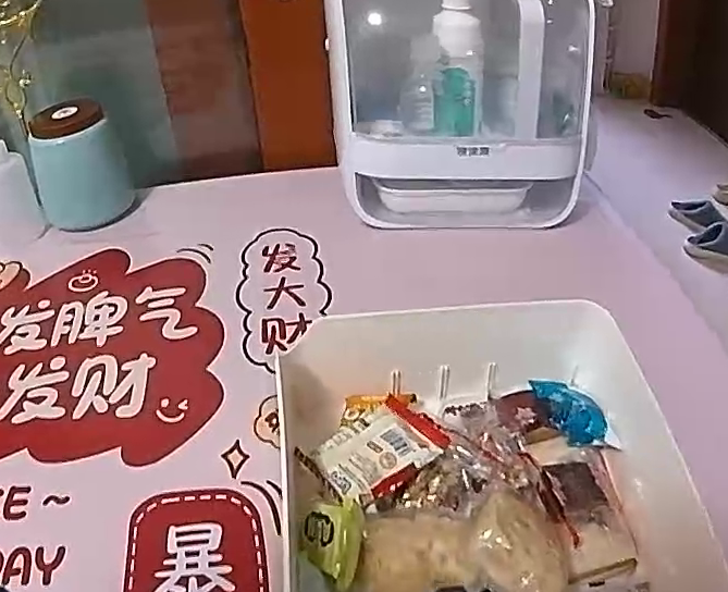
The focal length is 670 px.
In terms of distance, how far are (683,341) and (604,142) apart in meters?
2.331

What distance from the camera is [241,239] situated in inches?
27.65

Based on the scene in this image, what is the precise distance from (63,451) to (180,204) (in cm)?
37.8

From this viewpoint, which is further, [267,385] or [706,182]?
[706,182]

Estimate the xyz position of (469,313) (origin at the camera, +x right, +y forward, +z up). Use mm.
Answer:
(75, 471, -11)

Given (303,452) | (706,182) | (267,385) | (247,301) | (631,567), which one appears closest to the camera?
(631,567)

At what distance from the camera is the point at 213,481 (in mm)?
454

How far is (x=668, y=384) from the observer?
536mm

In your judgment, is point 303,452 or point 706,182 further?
point 706,182

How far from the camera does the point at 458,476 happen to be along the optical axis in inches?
16.34

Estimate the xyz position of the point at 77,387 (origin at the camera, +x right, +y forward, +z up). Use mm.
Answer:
(-244, 528, -75)

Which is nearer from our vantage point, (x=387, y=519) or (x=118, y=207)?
(x=387, y=519)

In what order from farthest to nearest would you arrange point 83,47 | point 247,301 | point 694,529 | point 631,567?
point 83,47 > point 247,301 > point 631,567 > point 694,529

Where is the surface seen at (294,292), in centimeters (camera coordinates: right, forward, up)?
(-6.5, 62.9, 0.4)

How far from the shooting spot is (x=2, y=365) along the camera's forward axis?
0.552 m

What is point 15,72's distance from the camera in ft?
2.343

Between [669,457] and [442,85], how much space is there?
16.13 inches

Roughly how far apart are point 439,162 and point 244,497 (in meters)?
0.369

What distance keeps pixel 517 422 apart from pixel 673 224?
1.998m

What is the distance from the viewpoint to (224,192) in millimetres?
791

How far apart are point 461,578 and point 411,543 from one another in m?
0.037

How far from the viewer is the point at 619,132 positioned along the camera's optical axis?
276.4 centimetres

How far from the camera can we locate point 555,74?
2.000ft
